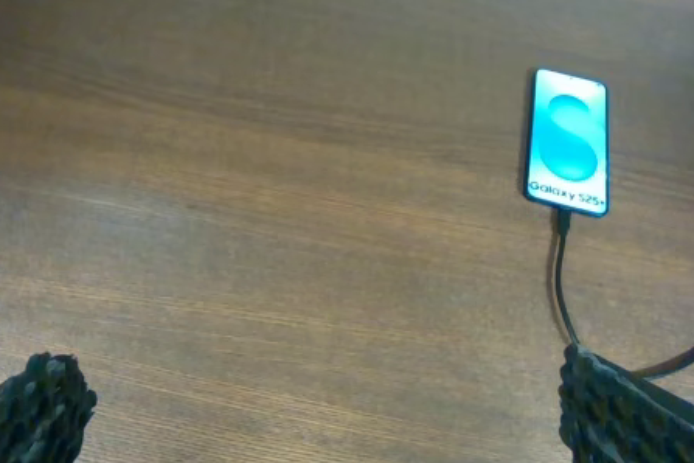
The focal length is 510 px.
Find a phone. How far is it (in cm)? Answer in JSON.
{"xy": [567, 185], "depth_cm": 45.7}
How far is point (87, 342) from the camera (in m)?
0.36
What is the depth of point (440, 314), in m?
0.40
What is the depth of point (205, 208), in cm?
41.9
